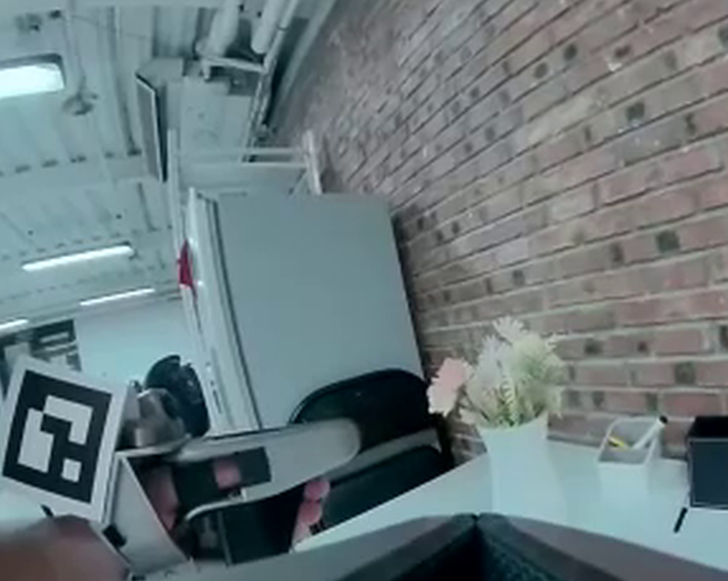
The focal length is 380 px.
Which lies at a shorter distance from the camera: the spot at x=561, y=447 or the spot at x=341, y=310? spot at x=561, y=447
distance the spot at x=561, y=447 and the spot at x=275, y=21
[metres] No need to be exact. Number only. 1.96
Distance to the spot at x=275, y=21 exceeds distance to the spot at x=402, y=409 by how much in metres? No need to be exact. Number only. 0.58
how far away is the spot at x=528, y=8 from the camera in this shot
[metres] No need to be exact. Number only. 0.69
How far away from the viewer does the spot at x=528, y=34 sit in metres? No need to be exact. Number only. 0.71
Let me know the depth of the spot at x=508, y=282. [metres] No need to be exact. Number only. 0.86
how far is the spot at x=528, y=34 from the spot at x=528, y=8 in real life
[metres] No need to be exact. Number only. 0.06
